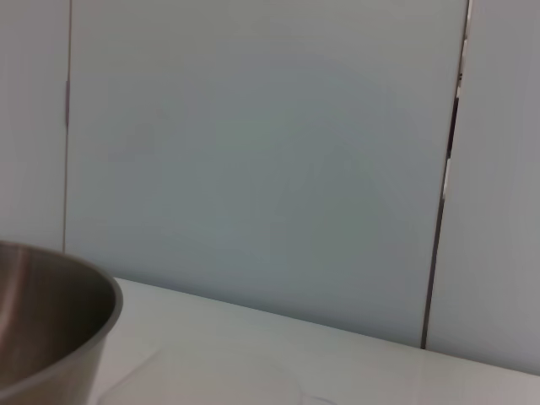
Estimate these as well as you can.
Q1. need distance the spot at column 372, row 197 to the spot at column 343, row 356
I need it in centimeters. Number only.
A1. 13.9

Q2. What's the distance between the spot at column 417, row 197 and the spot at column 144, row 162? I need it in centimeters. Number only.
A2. 28.1

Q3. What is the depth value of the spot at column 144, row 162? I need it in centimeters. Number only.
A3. 54.0

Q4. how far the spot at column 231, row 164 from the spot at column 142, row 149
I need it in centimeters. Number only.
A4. 10.6

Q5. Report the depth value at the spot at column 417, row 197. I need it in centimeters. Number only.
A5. 43.9

